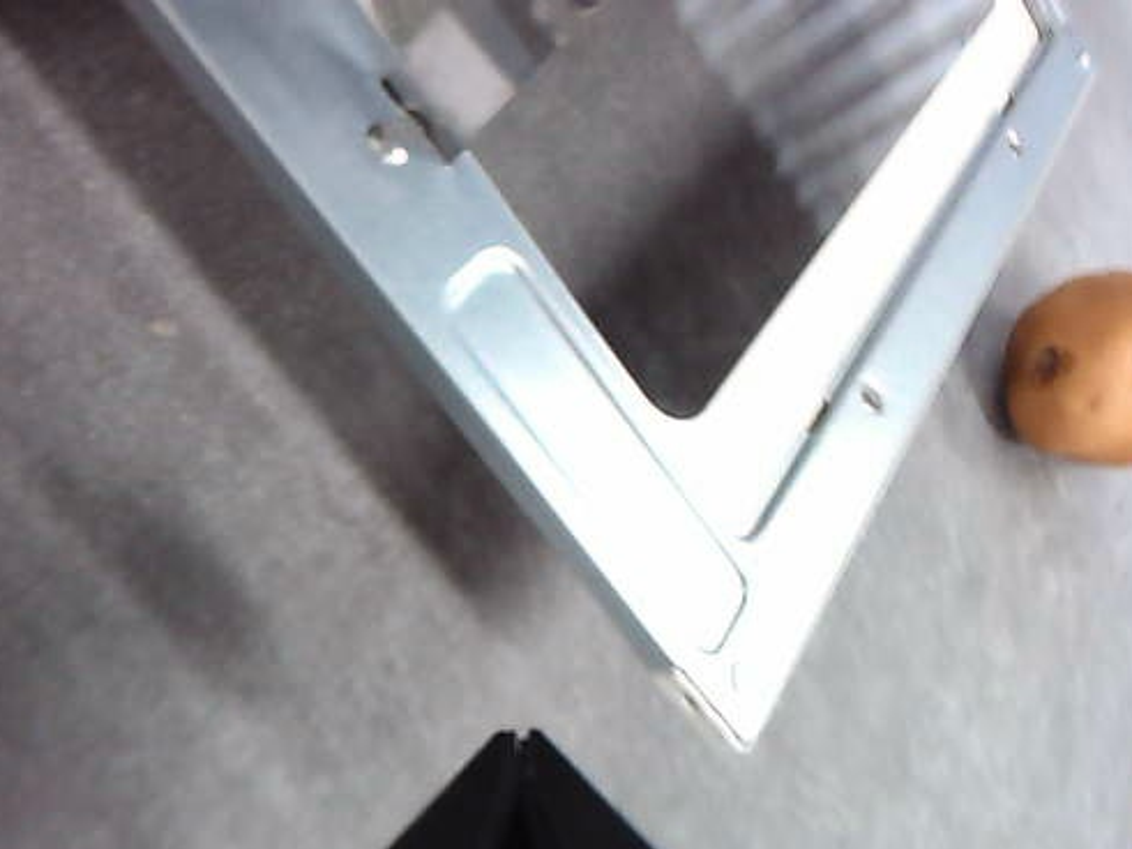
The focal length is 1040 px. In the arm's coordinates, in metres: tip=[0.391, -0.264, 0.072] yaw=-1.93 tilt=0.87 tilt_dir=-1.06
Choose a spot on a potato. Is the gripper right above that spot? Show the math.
Potato: at (1117, 365)
Where the gripper would land: (302, 816)
Gap right in the image ≈ 0.248 m
Gap up in the image ≈ 0.135 m
Image right, in the arm's axes = (cos(yaw), sin(yaw)) = (cos(-1.93), sin(-1.93)) = (-0.352, -0.936)
Image up, in the arm's axes = (-sin(yaw), cos(yaw)) = (0.936, -0.352)
Move = gap right × image right + gap up × image up = 0.248 × (-0.352, -0.936) + 0.135 × (0.936, -0.352) = (0.039, -0.280) m
Goal = tip + move = (0.391, -0.264) + (0.039, -0.280) = (0.430, -0.544) m
Distance to move = √(0.039² + (-0.280)²) = 0.283 m
Lined up (within 0.02 m)? 0.283 ≥ 0.02, so no
